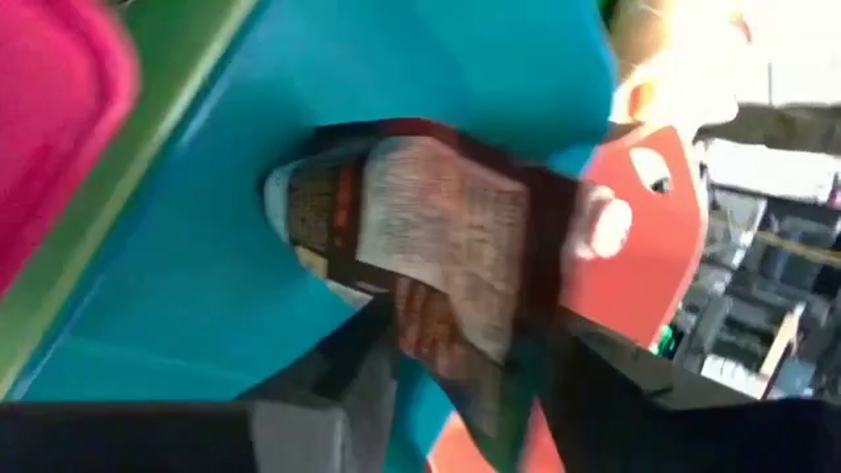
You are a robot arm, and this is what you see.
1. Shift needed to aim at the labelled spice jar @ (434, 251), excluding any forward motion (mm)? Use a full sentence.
In the wrist camera view, aligning the jaws with the labelled spice jar @ (434, 251) takes a move of 8 millimetres to the left and 15 millimetres up.
